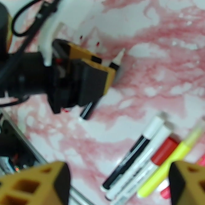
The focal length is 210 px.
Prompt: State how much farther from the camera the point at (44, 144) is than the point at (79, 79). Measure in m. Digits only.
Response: 0.176

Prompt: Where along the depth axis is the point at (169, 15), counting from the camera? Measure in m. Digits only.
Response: 0.276

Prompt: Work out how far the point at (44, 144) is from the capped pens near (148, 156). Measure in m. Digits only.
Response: 0.247

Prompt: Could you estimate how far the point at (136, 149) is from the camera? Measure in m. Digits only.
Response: 0.266

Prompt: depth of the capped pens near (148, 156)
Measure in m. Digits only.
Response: 0.255

